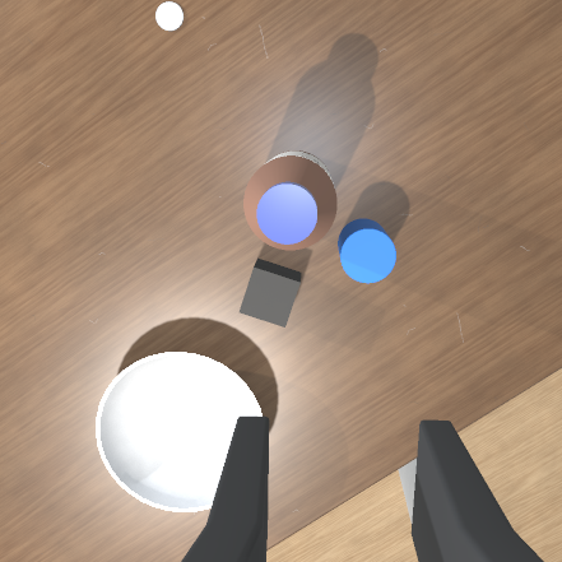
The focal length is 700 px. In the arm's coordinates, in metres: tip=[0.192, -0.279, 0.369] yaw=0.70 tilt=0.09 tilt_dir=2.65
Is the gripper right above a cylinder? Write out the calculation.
Cylinder: at (366, 251)
Spot straight below the gripper: (322, 234)
Error right in the picture ≈ 0.029 m
Error up in the picture ≈ -0.019 m
Picture right, in the arm's axes = (cos(yaw), sin(yaw)) = (cos(0.70), sin(0.70)) = (0.765, 0.644)
Picture up, in the arm's axes = (-sin(yaw), cos(yaw)) = (-0.644, 0.765)
Move = error right × picture right + error up × picture up = 0.029 × (0.765, 0.644) + (-0.019) × (-0.644, 0.765) = (0.034, 0.004) m
New position = tip + move = (0.192, -0.279) + (0.034, 0.004) = (0.226, -0.275) m
Distance to move = √(0.034² + 0.004²) = 0.034 m
Lined up (within 0.02 m)? 0.034 ≥ 0.02, so no
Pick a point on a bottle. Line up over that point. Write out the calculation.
Bottle: at (291, 200)
Spot straight below the gripper: (322, 234)
Error right in the picture ≈ -0.017 m
Error up in the picture ≈ 0.023 m
Picture right, in the arm's axes = (cos(yaw), sin(yaw)) = (cos(0.70), sin(0.70)) = (0.765, 0.644)
Picture up, in the arm's axes = (-sin(yaw), cos(yaw)) = (-0.644, 0.765)
Move = error right × picture right + error up × picture up = -0.017 × (0.765, 0.644) + 0.023 × (-0.644, 0.765) = (-0.028, 0.007) m
New position = tip + move = (0.192, -0.279) + (-0.028, 0.007) = (0.164, -0.272) m
Distance to move = √((-0.028)² + 0.007²) = 0.029 m
Lined up already (within 0.02 m)? 0.029 ≥ 0.02, so no
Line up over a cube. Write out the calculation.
Cube: at (270, 292)
Spot straight below the gripper: (322, 234)
Error right in the picture ≈ -0.033 m
Error up in the picture ≈ -0.052 m
Picture right, in the arm's axes = (cos(yaw), sin(yaw)) = (cos(0.70), sin(0.70)) = (0.765, 0.644)
Picture up, in the arm's axes = (-sin(yaw), cos(yaw)) = (-0.644, 0.765)
Move = error right × picture right + error up × picture up = -0.033 × (0.765, 0.644) + (-0.052) × (-0.644, 0.765) = (0.008, -0.061) m
New position = tip + move = (0.192, -0.279) + (0.008, -0.061) = (0.200, -0.340) m
Distance to move = √(0.008² + (-0.061)²) = 0.062 m
Lined up already (within 0.02 m)? 0.062 ≥ 0.02, so no
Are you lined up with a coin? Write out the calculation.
Coin: at (170, 15)
Spot straight below the gripper: (322, 234)
Error right in the picture ≈ -0.106 m
Error up in the picture ≈ 0.131 m
Picture right, in the arm's axes = (cos(yaw), sin(yaw)) = (cos(0.70), sin(0.70)) = (0.765, 0.644)
Picture up, in the arm's axes = (-sin(yaw), cos(yaw)) = (-0.644, 0.765)
Move = error right × picture right + error up × picture up = -0.106 × (0.765, 0.644) + 0.131 × (-0.644, 0.765) = (-0.165, 0.032) m
New position = tip + move = (0.192, -0.279) + (-0.165, 0.032) = (0.027, -0.247) m
Distance to move = √((-0.165)² + 0.032²) = 0.168 m
Lined up (within 0.02 m)? 0.168 ≥ 0.02, so no
